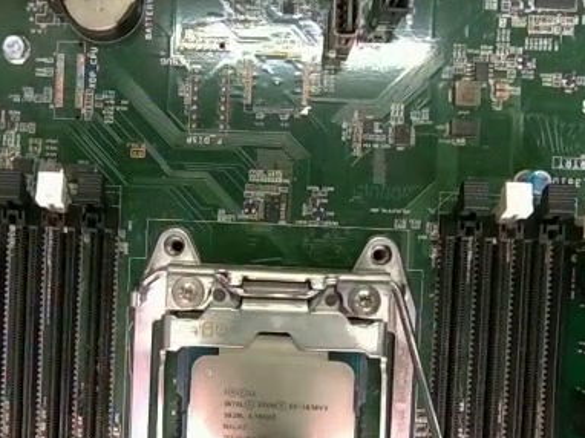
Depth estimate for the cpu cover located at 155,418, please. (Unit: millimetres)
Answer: About 157 mm
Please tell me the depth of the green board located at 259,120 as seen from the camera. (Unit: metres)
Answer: About 0.167 m
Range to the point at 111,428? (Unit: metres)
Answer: About 0.158 m
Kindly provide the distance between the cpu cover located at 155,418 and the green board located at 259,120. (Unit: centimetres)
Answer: About 8.6 cm
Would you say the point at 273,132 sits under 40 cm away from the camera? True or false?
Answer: True
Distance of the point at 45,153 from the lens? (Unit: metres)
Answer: About 0.163 m
